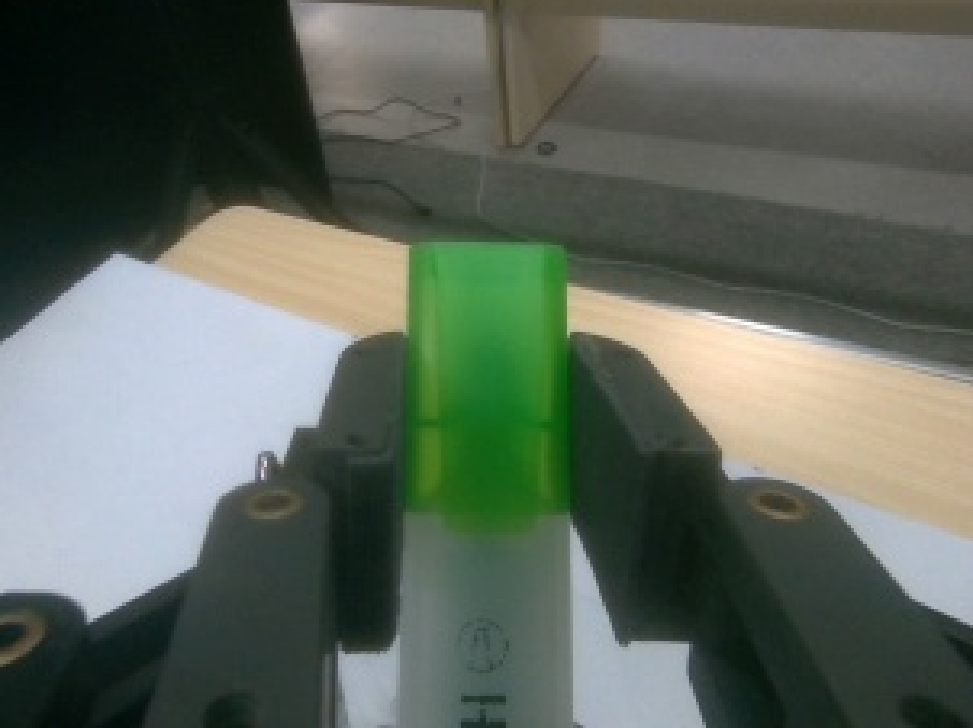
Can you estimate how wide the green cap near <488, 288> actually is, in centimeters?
~2 centimeters
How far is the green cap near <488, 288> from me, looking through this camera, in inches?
~3 inches
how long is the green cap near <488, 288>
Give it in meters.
~0.03 meters
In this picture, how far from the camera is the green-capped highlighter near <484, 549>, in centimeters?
~8 centimeters
